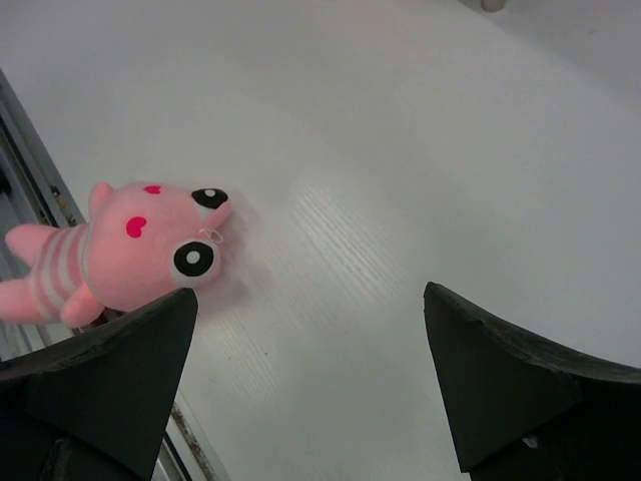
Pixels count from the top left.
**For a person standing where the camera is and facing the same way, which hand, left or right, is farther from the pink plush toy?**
right

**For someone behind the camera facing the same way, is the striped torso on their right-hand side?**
no

